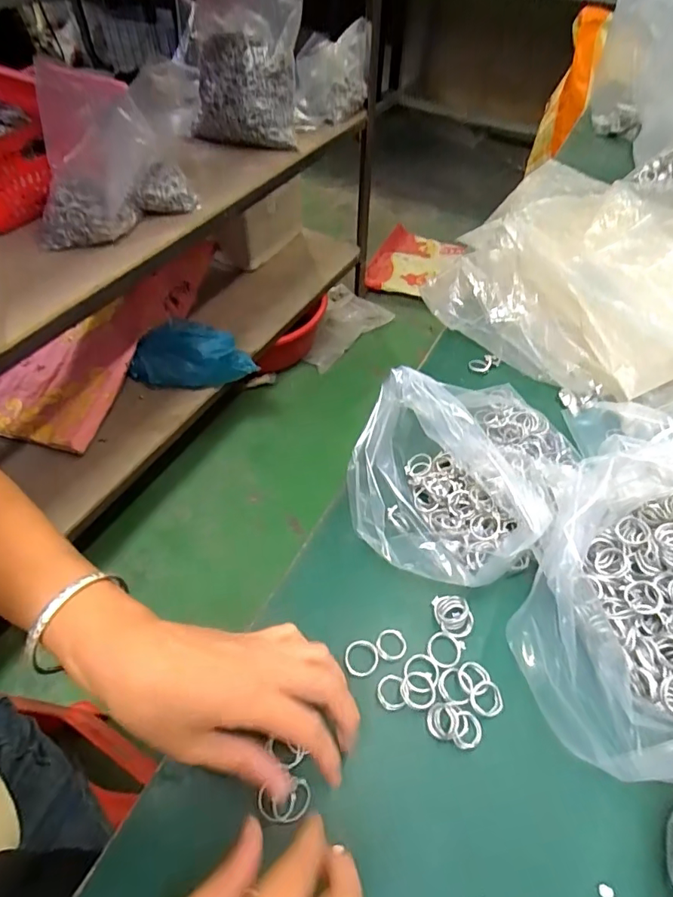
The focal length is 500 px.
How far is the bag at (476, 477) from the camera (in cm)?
37.7
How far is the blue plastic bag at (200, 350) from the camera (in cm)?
116.2
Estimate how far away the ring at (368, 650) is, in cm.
32.6
